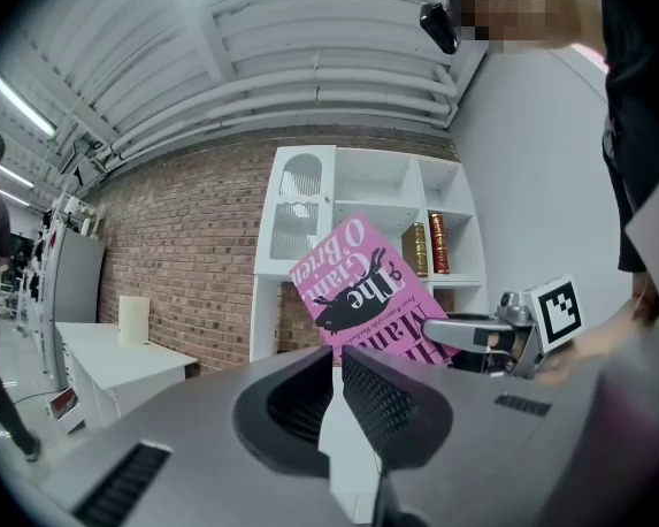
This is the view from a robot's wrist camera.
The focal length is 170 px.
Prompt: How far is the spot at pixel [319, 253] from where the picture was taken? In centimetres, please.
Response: 28.9cm

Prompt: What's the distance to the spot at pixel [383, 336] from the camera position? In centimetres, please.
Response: 21.4cm

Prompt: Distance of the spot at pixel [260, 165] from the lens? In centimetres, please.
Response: 115.8cm

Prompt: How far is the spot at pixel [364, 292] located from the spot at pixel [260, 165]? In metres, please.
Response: 1.331m

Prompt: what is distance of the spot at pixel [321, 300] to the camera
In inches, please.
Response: 10.5in

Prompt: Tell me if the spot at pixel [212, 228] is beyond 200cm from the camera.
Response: no

